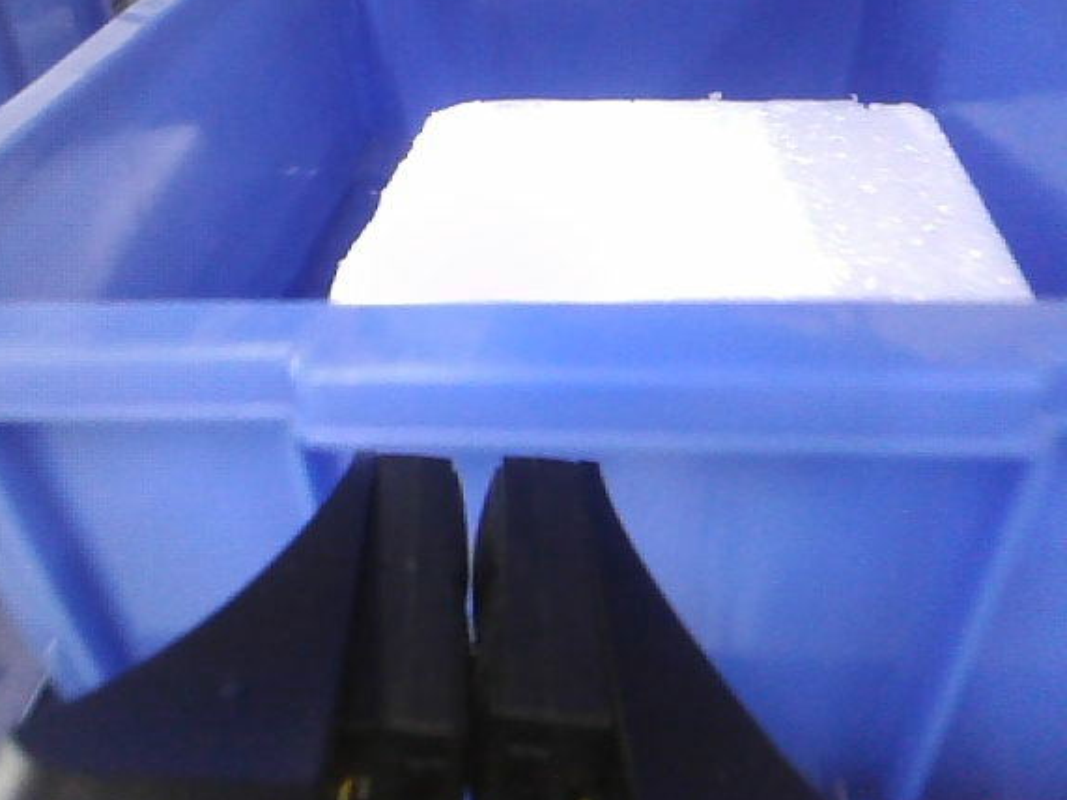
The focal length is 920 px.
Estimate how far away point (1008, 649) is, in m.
0.197
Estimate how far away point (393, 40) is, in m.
0.594
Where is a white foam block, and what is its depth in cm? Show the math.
Position in the image: (677, 202)
Edge pixels: (379, 203), (981, 199)
Size in pixels = √((981 − 379)² + (203 − 199)²) = 602 px
Physical size ≈ 24.2 cm
Distance from the camera = focal length × physical size / size in pixels = 920 × 24.2 / 602 = 37.0 cm
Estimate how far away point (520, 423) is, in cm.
15.5
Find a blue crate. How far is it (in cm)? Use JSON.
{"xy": [656, 380], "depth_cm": 14.8}
